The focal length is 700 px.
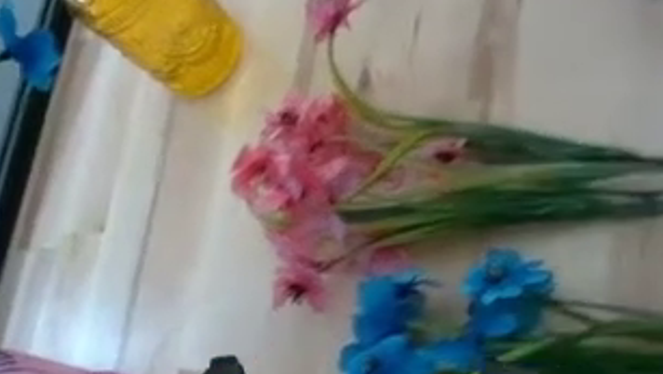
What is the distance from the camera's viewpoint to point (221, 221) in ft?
1.327

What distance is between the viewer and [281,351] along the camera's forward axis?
1.142 feet

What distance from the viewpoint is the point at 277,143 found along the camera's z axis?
345mm

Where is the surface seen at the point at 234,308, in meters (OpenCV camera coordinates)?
(-0.053, 0.066, 0.374)

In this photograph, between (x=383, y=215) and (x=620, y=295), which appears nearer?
(x=620, y=295)

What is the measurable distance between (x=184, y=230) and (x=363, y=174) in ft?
0.462

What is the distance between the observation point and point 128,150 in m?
0.472

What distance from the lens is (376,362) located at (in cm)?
26.4

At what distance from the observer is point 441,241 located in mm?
327

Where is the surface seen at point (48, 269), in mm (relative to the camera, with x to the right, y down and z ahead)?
(-193, 56, 465)

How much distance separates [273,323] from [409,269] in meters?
0.079

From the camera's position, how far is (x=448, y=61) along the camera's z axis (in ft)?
1.216

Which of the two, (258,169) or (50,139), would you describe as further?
(50,139)

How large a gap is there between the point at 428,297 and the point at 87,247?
246mm

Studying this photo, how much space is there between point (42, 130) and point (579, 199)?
403mm

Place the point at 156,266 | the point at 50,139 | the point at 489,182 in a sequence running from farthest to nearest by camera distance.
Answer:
1. the point at 50,139
2. the point at 156,266
3. the point at 489,182

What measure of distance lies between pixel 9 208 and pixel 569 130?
38.9 centimetres

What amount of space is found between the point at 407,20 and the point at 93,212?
9.33 inches

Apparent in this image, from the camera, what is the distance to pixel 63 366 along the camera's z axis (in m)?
0.344

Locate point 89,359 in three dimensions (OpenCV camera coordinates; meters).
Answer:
(-0.148, 0.105, 0.412)

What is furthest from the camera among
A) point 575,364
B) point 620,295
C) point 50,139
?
point 50,139

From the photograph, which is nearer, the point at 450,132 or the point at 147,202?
the point at 450,132

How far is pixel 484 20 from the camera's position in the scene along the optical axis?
36.9cm
